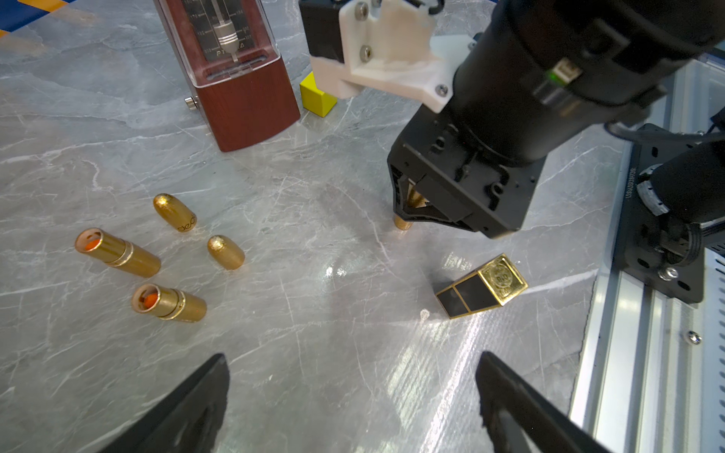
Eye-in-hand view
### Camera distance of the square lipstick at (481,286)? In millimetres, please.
161

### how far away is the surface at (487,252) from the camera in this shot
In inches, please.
9.6

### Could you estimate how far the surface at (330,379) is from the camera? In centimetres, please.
19.3

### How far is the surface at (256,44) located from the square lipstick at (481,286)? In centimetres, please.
24.9

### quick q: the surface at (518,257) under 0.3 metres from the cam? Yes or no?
Yes

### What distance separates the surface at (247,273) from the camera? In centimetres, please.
21.6

